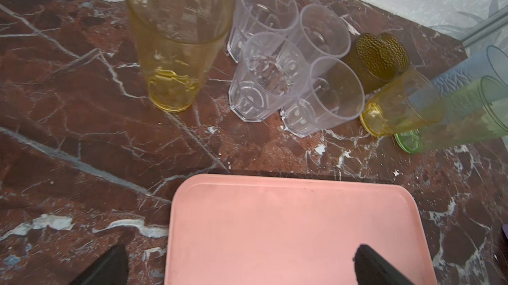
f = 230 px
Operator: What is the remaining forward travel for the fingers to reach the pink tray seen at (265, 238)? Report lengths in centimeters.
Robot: The pink tray seen at (265, 238) is 13.0 centimeters ahead.
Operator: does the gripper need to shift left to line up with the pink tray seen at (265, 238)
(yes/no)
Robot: No.
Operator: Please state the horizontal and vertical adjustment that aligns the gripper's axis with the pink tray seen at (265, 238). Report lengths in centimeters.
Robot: In the tool frame, pointing the fingers straight at the pink tray seen at (265, 238) calls for a shift of 3.0 centimeters right and 14.6 centimeters down.
